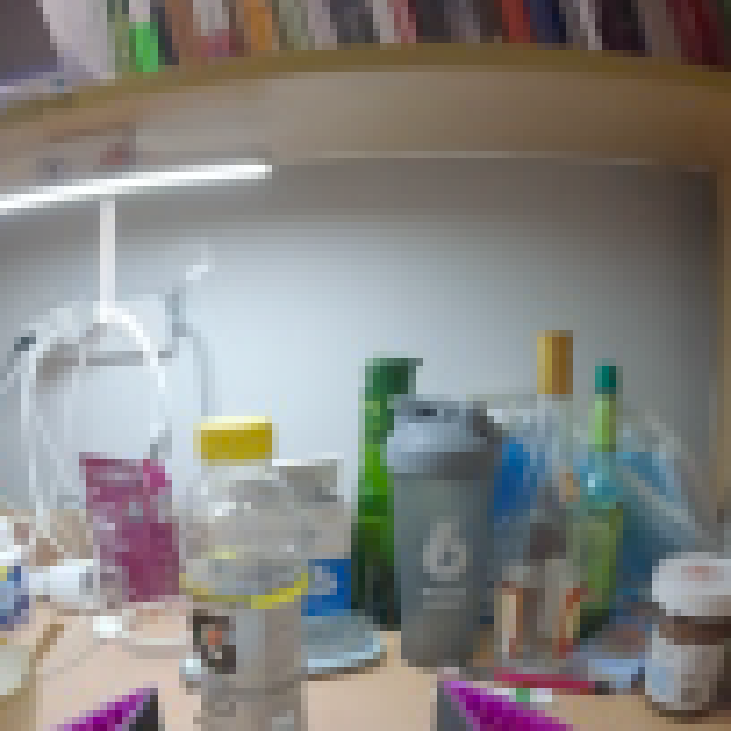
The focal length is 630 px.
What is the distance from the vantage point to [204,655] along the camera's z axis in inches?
11.77

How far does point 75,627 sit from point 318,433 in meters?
0.38

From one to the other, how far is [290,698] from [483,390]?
52.9cm

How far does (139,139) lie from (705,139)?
0.51 meters

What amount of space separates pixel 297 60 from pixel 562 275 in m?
0.48

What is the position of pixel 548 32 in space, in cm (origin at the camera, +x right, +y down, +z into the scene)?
(13.5, -24.2, 38.8)

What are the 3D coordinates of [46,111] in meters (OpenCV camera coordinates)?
(-0.225, -0.195, 0.389)

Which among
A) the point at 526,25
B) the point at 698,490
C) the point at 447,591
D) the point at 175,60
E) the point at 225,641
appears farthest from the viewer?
the point at 698,490

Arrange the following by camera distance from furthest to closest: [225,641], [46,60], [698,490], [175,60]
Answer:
[46,60]
[698,490]
[175,60]
[225,641]

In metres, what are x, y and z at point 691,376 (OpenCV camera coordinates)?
(0.443, 0.001, 0.767)

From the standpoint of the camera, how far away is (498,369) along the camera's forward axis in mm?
776

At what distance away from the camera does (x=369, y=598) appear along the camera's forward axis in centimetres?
58.0

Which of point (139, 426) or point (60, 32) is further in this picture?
point (139, 426)

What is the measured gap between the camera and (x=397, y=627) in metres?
0.57

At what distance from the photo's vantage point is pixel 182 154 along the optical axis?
0.55 metres

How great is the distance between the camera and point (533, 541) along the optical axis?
0.48 metres

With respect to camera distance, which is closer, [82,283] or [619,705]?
[619,705]

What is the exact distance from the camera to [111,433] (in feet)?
2.56

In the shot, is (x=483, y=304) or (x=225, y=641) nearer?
(x=225, y=641)

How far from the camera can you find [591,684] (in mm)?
431

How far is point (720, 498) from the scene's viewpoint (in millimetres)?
658

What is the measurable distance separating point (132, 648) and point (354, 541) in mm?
237

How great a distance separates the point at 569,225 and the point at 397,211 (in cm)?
21.9
